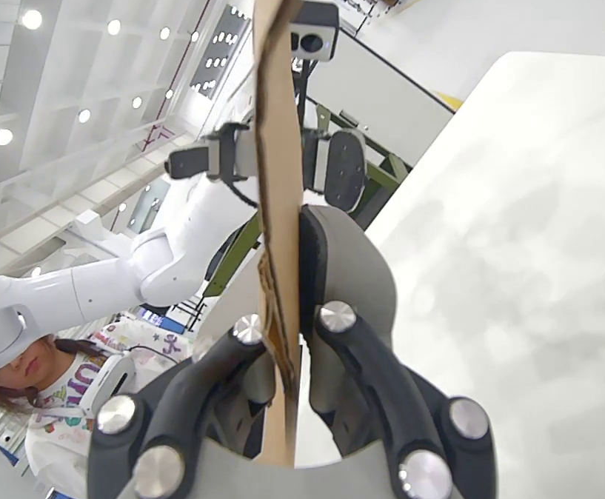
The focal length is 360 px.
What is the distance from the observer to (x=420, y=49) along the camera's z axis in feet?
9.580

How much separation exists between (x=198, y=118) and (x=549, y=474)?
24.400 ft

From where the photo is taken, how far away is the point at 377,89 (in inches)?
55.20

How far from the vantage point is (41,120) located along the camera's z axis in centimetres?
478.5

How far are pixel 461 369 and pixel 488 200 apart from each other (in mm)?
186

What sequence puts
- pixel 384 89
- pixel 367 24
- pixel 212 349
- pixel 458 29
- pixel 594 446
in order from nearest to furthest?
pixel 212 349
pixel 594 446
pixel 384 89
pixel 458 29
pixel 367 24

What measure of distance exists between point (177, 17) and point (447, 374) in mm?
7241

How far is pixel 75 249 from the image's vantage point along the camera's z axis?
5.597m

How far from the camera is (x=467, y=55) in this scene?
2.002 m

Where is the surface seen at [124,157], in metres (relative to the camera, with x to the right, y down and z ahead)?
(-3.430, -1.757, 6.605)

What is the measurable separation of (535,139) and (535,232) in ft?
0.393

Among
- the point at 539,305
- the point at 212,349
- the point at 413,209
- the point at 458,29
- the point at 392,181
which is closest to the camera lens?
the point at 212,349

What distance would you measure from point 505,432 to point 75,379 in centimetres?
95.3

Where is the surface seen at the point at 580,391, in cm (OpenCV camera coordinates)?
(17.2, 8.9, 21.2)

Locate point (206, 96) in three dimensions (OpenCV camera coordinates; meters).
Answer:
(-1.902, -2.947, 6.627)

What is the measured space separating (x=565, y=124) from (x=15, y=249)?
649.6 cm

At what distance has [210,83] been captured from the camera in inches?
257.75

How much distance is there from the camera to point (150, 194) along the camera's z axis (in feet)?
21.271

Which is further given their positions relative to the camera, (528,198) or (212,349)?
(528,198)

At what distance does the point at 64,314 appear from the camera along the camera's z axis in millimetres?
528

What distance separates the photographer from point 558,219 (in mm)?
284

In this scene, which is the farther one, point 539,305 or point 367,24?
point 367,24

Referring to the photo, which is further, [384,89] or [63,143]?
[63,143]
